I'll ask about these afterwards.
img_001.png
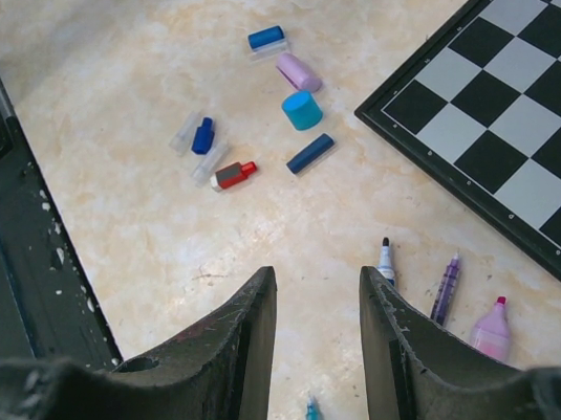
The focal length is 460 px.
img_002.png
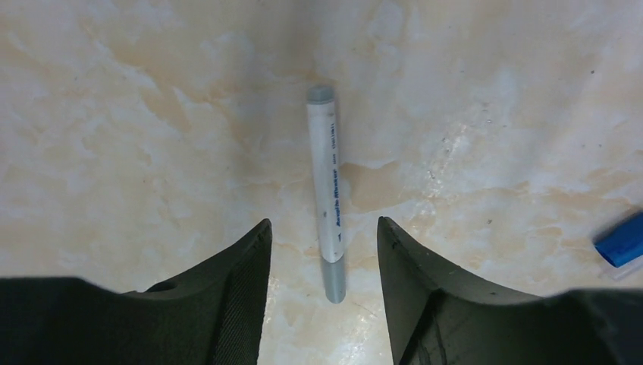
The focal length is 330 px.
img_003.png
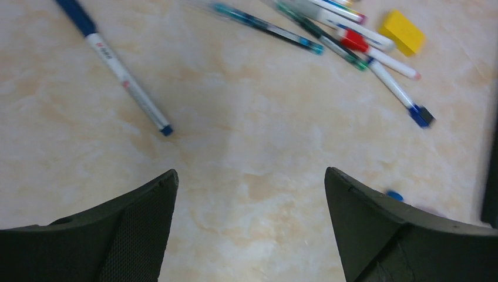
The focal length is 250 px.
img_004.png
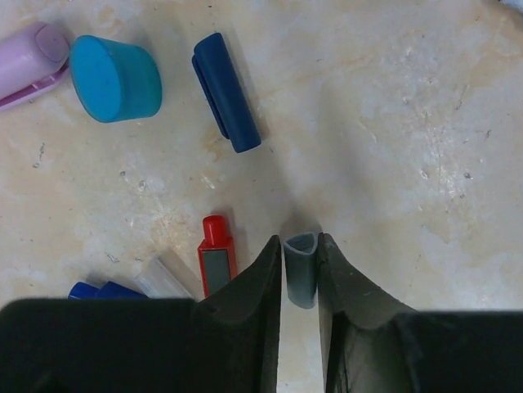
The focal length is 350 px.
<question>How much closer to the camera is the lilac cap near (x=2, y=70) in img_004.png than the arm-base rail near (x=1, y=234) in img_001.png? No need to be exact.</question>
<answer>33cm</answer>
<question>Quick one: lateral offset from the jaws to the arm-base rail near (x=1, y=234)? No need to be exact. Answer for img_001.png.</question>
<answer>32cm to the left</answer>
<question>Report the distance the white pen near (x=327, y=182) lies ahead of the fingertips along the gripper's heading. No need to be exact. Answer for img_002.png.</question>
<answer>3cm</answer>
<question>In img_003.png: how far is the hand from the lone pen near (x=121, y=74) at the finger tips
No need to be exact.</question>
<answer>15cm</answer>
